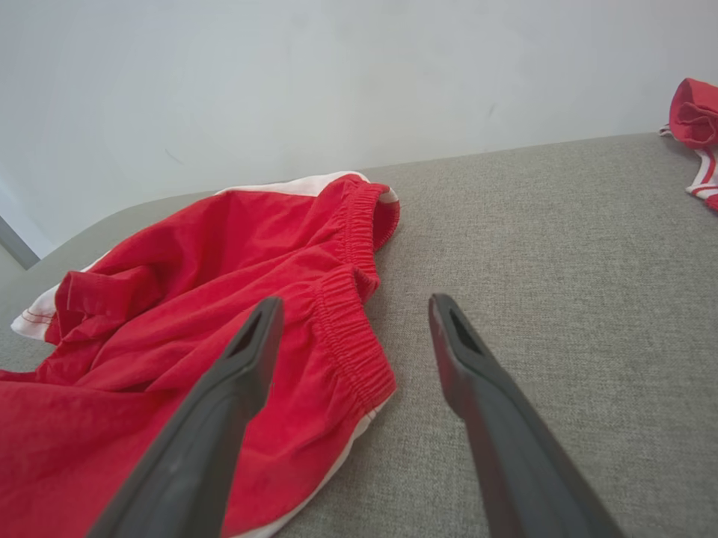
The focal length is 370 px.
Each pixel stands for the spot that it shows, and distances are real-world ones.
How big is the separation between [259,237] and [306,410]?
0.149 meters

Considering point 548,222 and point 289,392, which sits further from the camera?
point 548,222

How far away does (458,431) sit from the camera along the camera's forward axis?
0.467 feet

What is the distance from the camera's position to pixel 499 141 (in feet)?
1.627

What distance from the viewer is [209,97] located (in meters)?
0.591

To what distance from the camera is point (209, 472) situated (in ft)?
0.208

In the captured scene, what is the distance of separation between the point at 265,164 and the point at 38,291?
36.9 centimetres

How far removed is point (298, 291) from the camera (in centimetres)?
15.6

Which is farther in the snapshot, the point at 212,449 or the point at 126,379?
the point at 126,379

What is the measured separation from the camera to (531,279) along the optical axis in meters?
0.191

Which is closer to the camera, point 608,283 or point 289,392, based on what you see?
point 289,392

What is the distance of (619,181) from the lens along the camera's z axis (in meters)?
0.243

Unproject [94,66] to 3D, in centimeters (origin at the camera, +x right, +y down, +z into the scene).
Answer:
(-45.9, -35.1, 62.4)

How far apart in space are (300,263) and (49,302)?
190 millimetres

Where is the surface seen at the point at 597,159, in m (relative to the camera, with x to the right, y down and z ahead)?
(0.188, -0.087, 0.282)

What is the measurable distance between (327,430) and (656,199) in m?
0.234

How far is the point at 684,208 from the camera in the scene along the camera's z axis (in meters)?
0.202

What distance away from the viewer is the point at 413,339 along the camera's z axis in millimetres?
181

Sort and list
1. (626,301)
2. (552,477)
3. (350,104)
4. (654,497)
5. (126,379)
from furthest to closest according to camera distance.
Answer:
(350,104) → (126,379) → (626,301) → (654,497) → (552,477)

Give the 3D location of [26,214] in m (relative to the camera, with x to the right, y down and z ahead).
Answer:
(-0.866, -0.143, 0.940)

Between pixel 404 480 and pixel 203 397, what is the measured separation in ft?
0.312

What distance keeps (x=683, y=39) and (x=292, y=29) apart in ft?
1.523

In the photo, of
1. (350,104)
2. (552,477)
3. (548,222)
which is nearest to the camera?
(552,477)
